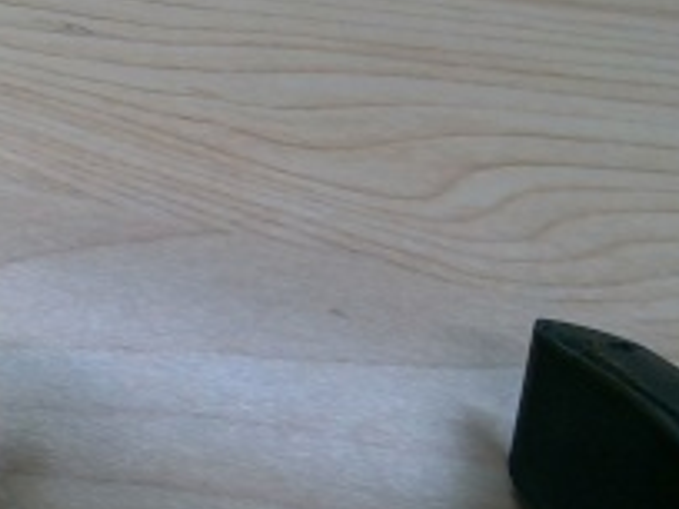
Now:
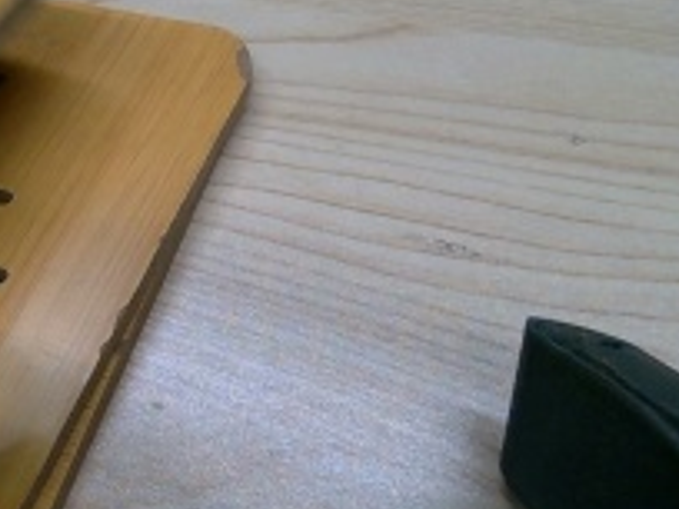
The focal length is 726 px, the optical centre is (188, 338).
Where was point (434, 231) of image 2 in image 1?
[62, 16]
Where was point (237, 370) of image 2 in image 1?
out of view
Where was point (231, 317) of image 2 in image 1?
out of view
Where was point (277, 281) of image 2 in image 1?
out of view
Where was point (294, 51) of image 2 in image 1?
out of view
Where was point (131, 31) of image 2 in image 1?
out of view
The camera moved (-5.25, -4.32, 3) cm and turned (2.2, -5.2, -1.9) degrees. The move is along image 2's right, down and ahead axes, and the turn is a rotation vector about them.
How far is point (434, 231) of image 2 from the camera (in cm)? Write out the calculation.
Match in image 1: (62, 16)
Lens distortion: small
Corrected for the turn = (62, 16) rotated by (-2.2, 5.2, 1.9) degrees = (140, 49)
Parallax in x = 140 − 434 = -294 px
Pixels from centre = 140 − 188 = -48 px
Depth = (focal length × move right − pixels from centre × move ahead) / parallax = (726 × (-5.25) − (-48) × 3) / (-294) = (-3811.5 − (-144)) / (-294) = -3667.5 / (-294) = 12.5 cm
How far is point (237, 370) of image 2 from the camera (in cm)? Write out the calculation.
Match in image 1: out of view, so can't triangulate
Depth ≈ 11.5 cm
